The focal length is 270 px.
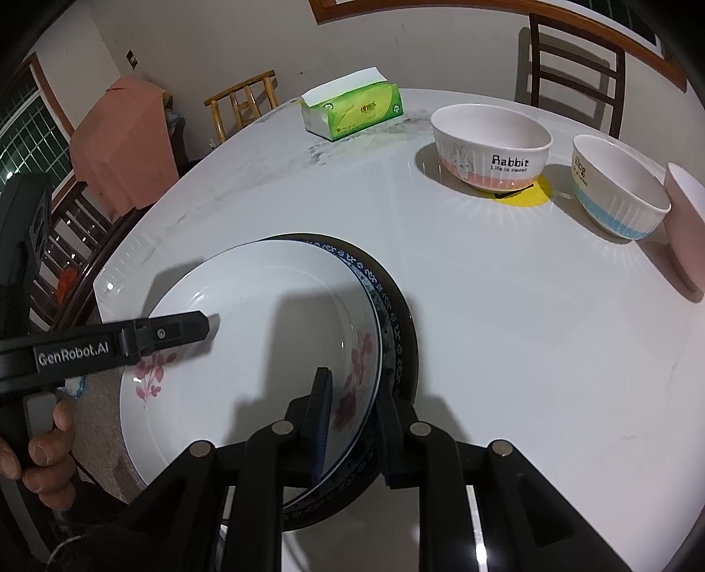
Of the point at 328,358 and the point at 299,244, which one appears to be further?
the point at 299,244

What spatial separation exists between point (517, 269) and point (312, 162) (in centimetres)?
27.5

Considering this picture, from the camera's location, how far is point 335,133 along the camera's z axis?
32.4 cm

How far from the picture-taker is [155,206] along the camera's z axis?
43.4cm

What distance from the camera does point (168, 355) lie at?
157 millimetres

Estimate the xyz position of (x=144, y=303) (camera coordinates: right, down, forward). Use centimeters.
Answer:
(-24.5, -0.1, 25.9)

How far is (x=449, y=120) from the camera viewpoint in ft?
0.683

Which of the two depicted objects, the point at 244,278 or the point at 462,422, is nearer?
the point at 462,422

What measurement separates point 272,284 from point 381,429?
125 millimetres

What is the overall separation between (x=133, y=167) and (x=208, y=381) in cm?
211.2

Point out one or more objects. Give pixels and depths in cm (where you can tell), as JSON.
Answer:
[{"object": "yellow sticker", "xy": [527, 196], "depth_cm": 19.9}, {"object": "plain pink bowl", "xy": [685, 225]}, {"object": "white marble table", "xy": [507, 330], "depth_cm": 14.6}, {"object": "blue-banded bowl", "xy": [617, 194]}, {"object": "blue-patterned plate", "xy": [388, 317], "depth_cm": 14.1}, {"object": "green tissue box", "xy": [353, 110], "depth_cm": 30.4}]

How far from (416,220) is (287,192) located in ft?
0.518

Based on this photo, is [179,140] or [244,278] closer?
[244,278]

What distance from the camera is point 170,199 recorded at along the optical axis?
0.414m

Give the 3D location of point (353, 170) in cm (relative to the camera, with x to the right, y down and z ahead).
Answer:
(0.6, -15.1, 27.8)

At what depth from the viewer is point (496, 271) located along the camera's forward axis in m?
0.169

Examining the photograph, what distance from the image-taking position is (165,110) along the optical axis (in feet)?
4.288

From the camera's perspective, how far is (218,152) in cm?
47.8
